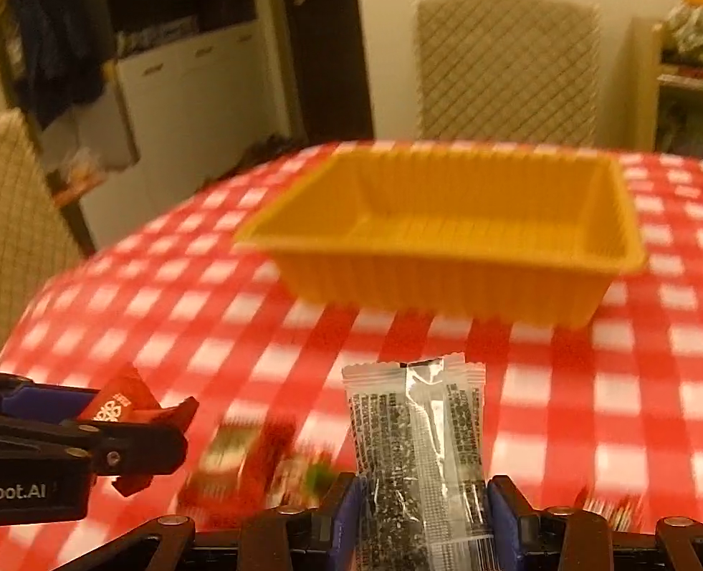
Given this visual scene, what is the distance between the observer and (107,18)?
2.005m

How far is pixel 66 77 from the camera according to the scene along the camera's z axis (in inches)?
78.16

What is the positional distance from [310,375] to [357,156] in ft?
0.849

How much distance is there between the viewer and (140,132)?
231.6 cm

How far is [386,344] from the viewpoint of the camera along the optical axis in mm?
359

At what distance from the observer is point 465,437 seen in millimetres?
138

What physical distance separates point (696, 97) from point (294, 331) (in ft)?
4.358

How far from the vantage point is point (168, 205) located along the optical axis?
255.2 cm

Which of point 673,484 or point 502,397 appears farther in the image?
point 502,397

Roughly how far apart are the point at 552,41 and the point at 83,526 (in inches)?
48.64

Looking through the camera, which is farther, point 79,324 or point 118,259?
point 118,259

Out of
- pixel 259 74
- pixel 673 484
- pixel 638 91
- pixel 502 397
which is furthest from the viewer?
pixel 259 74

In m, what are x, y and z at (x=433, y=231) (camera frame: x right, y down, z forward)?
(0.075, -0.051, 0.494)

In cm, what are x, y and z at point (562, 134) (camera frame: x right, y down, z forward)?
(48.2, -37.0, 116.3)

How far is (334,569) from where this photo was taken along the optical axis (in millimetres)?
86

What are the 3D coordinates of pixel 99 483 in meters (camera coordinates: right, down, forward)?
(-0.161, 0.116, 0.291)

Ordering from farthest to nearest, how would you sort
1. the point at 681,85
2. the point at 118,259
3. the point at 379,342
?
the point at 681,85
the point at 118,259
the point at 379,342

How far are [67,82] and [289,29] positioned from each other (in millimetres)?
1581

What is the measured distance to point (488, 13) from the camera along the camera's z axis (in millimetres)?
1107

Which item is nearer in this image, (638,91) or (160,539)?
(160,539)

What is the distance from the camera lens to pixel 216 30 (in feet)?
8.792

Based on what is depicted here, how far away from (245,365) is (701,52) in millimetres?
1193

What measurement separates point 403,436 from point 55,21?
2.466 meters
